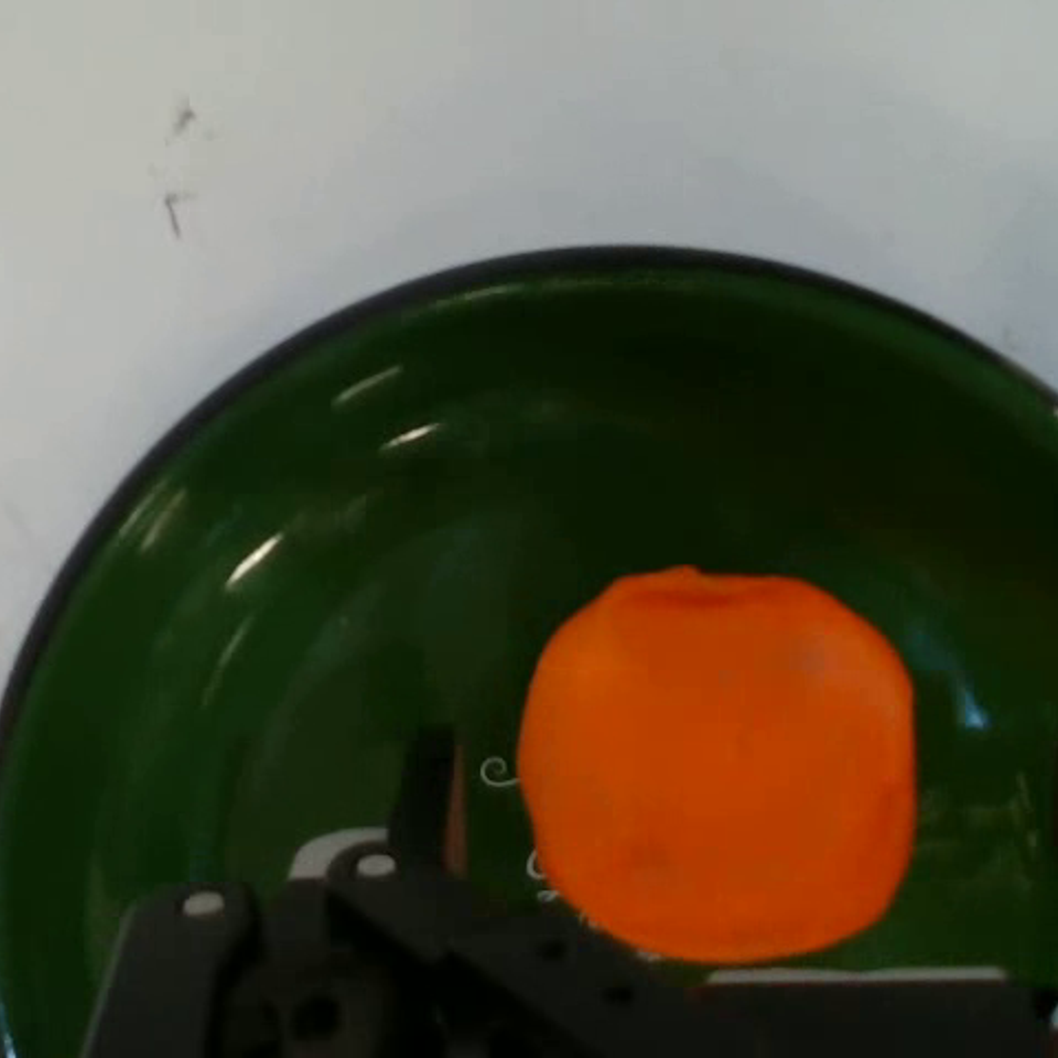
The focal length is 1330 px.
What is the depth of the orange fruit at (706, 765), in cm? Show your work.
Actual size ≈ 6.1 cm
Edge pixels: (516, 765), (915, 765)
Size in the image = 915 - 516 = 399 px
Depth = focal length × actual size / size in the image = 1330 × 6.1 / 399 = 20.3 cm
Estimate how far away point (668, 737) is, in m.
0.203
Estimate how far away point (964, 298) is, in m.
0.252
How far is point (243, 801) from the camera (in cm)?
25.6
